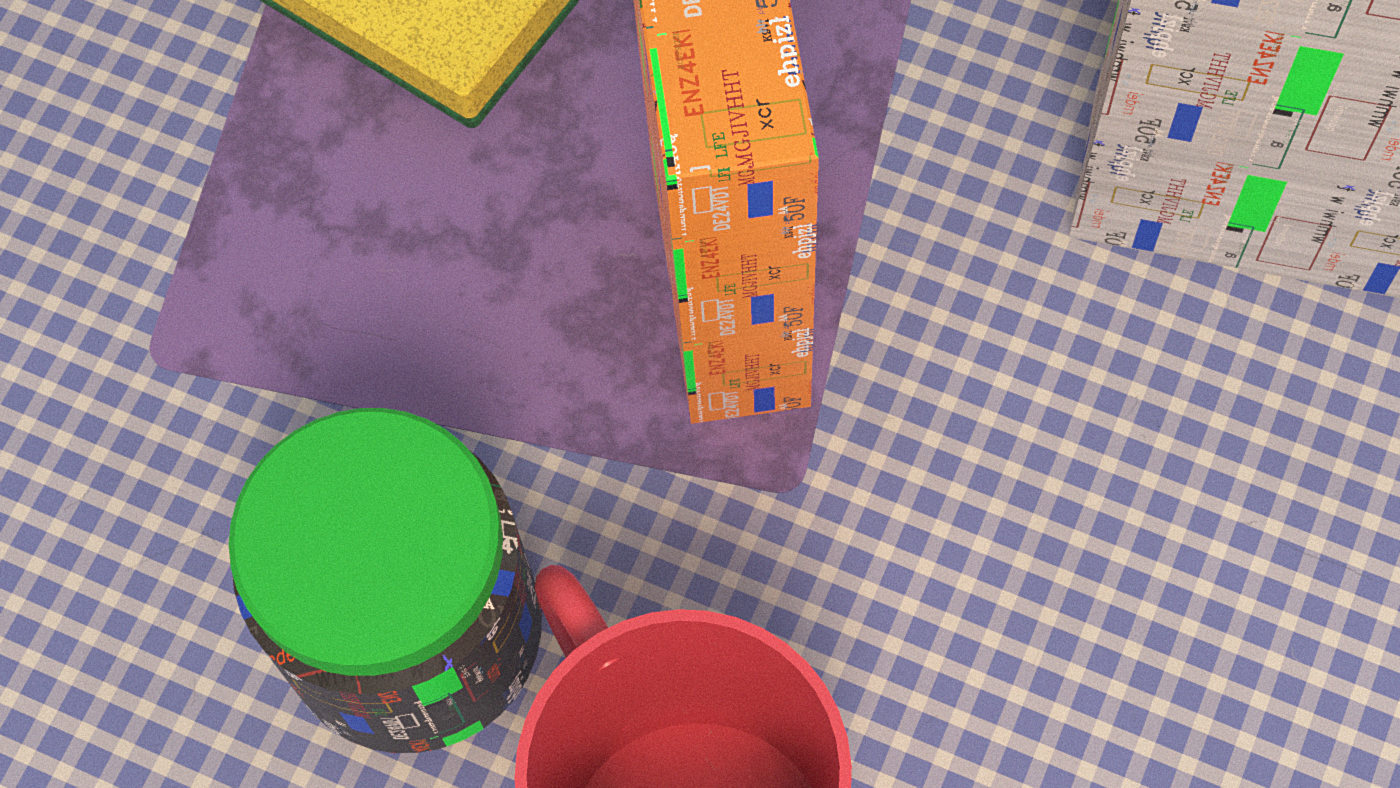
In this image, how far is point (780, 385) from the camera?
70.9 centimetres

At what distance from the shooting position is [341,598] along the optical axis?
0.611 meters

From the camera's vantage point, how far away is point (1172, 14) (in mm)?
617

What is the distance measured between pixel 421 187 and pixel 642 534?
14.4cm

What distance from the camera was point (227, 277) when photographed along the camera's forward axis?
0.754 m

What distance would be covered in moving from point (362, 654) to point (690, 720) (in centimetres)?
12.1

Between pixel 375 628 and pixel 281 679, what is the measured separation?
107 millimetres

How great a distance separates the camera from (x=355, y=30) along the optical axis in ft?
2.495

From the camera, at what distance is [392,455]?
0.626m

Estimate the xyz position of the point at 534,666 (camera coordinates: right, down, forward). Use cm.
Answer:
(-5.1, 8.3, 70.2)

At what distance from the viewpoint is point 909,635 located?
0.701 meters

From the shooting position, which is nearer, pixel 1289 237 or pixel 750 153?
pixel 750 153

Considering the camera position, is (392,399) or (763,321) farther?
(392,399)

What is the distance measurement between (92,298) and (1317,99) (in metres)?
0.393

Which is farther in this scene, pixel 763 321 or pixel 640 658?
pixel 763 321

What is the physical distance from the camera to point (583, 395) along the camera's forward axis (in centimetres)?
73.4

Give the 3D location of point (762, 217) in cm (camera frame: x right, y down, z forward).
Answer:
(1.6, -4.6, 60.0)
